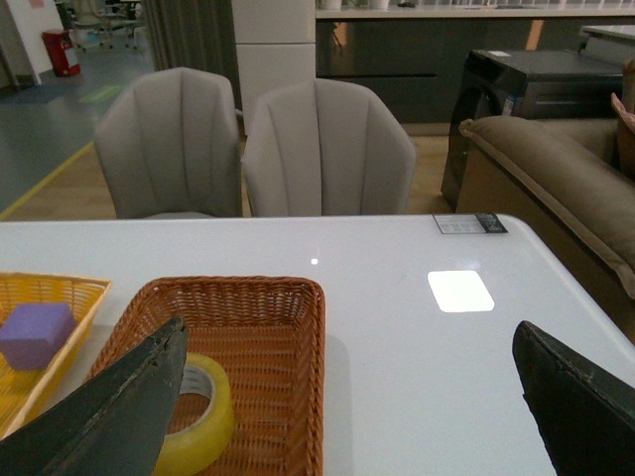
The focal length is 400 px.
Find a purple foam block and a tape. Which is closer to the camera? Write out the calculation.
Purple foam block: pixel (36, 329), depth ≈ 47.7 cm
Tape: pixel (190, 448), depth ≈ 35.2 cm
Depths: 35.2 < 47.7
Closer: tape
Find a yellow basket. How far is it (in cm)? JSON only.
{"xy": [30, 397], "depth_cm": 40.6}
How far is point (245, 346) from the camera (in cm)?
52.1
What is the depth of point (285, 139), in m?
1.023
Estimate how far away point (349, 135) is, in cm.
104.5
